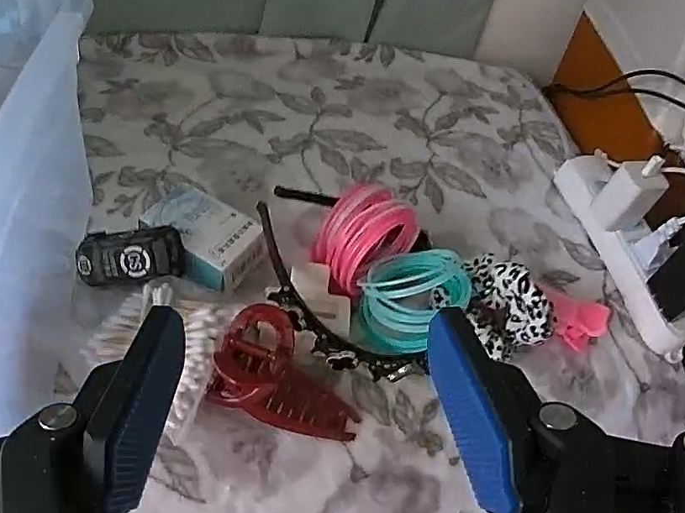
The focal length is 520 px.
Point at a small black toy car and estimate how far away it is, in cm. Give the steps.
Position in the image: (129, 257)
Edge pixels: (127, 230), (134, 285)
Span in pixels = √((134 - 127)² + (285 - 230)²) = 55 px
Physical span ≈ 3.2 cm
Depth = focal length × physical span / span in pixels = 520 × 3.2 / 55 = 30.3 cm
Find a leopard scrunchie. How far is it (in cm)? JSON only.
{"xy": [512, 301], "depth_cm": 27.0}
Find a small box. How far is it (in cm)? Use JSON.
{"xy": [213, 238], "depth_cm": 31.5}
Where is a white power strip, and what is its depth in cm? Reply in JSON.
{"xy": [624, 257], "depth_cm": 33.9}
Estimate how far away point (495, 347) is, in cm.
27.3
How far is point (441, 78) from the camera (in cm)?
51.7
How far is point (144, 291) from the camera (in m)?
0.280
